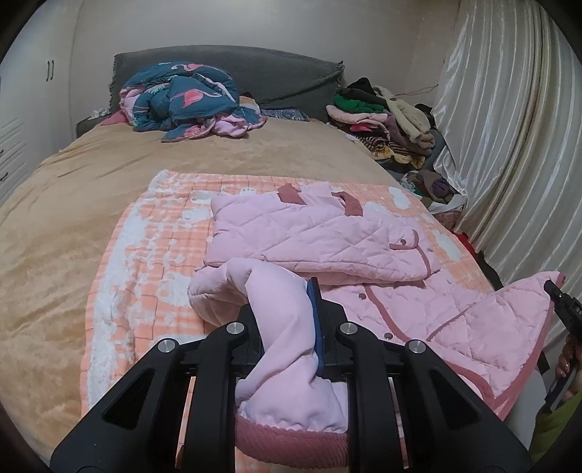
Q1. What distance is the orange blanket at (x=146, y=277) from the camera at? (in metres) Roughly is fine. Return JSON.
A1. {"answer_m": 0.33}

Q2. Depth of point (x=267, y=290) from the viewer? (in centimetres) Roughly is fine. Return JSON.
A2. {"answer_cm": 9}

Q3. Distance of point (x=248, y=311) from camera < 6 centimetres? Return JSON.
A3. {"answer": false}

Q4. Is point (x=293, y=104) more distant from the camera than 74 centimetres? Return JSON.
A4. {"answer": true}

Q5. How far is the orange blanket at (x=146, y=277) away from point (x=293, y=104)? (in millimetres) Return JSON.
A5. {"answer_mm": 1916}

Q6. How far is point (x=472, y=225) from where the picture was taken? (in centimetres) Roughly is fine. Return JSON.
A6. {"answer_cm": 135}

